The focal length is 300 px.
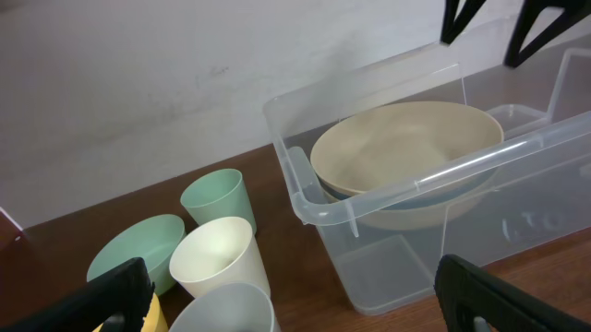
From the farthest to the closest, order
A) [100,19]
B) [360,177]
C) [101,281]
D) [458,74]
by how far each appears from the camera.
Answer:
[100,19], [458,74], [360,177], [101,281]

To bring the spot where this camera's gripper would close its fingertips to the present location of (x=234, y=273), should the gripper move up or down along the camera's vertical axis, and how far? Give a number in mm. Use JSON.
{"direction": "down", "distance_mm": 51}

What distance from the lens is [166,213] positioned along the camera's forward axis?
20.04 inches

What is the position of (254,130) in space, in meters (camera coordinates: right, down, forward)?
(-0.086, -0.074, 0.615)

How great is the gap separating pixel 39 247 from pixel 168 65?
1.336ft

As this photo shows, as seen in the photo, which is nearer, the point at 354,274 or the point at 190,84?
the point at 354,274

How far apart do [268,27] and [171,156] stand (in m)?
0.317

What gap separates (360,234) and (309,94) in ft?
0.817

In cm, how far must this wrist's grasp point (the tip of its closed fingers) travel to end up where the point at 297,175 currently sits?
13.5

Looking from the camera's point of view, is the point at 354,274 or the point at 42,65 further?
the point at 42,65

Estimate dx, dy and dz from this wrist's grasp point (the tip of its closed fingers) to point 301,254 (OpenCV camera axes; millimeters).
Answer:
(7, 66, 246)

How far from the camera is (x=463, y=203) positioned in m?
0.212

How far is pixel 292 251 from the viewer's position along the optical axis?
34.8 centimetres

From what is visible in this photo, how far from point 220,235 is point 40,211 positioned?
22.11 inches

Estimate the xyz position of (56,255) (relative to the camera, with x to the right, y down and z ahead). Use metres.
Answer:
(-0.400, 0.149, 0.495)

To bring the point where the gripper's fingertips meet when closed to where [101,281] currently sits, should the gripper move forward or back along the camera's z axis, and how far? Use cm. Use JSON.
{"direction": "back", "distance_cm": 2.0}

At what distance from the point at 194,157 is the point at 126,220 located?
0.569 feet

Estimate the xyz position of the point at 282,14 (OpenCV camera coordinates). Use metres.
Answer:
(-0.026, -0.274, 0.535)

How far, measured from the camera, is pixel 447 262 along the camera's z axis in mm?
90

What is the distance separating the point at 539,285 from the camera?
23.7cm

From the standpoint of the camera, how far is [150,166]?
0.614 meters

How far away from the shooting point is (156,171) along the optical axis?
62.1cm

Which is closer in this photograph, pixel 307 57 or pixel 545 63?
pixel 545 63

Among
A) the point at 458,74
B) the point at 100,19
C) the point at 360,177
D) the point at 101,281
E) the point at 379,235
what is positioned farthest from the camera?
the point at 100,19

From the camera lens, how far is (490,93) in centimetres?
45.2

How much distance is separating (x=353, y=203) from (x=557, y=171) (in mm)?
161

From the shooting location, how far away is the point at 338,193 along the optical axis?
315 millimetres
